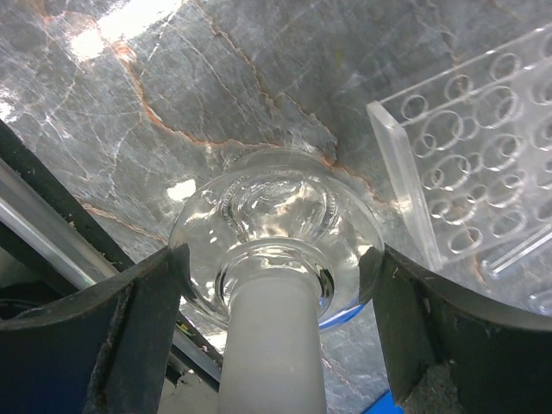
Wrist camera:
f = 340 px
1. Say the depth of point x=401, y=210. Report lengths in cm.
Approximately 17.9 cm.
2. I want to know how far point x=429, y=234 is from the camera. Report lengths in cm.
I'd say 14.5 cm.
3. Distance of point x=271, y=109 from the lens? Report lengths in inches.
About 5.8 in from the camera.
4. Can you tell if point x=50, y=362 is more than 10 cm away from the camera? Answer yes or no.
No.
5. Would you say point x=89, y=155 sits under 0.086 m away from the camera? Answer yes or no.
No.
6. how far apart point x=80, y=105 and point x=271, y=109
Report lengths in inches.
I'd say 3.2 in.
